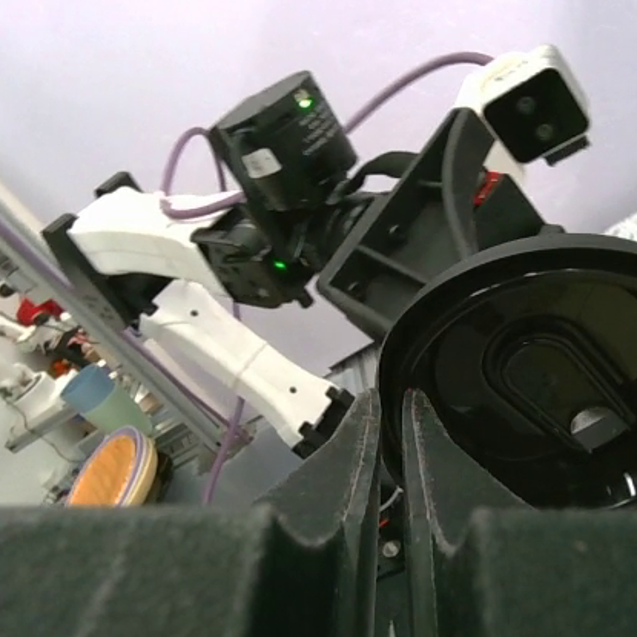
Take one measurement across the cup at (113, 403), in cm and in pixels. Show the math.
Real span ≈ 7.4 cm
Edges: (93, 424), (125, 392)
Apparent span = √((125 − 93)² + (424 − 392)²) = 45 px
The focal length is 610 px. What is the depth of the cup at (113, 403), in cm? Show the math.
Depth = focal length × real span / apparent span = 610 × 7.4 / 45 = 100.3 cm
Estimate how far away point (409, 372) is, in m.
0.14
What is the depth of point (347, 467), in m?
0.10
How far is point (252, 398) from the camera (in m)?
0.59
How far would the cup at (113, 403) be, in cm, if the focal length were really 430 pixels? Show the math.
Depth = focal length × real span / apparent span = 430 × 7.4 / 45 = 70.7 cm
